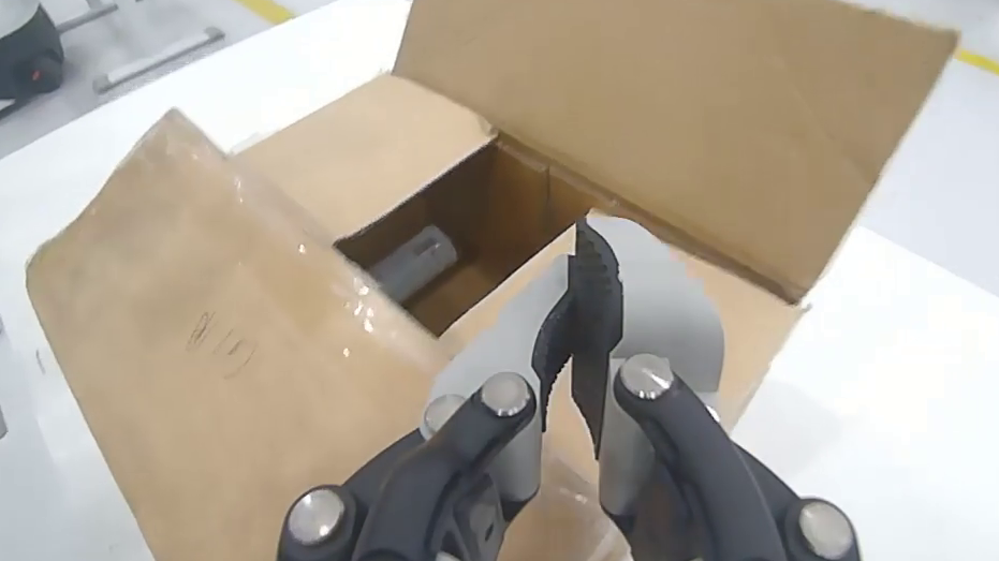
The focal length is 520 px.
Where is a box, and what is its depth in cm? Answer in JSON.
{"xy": [231, 354], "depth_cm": 21.1}
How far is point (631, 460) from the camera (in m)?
0.08
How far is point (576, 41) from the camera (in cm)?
28.0
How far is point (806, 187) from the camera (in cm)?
22.0
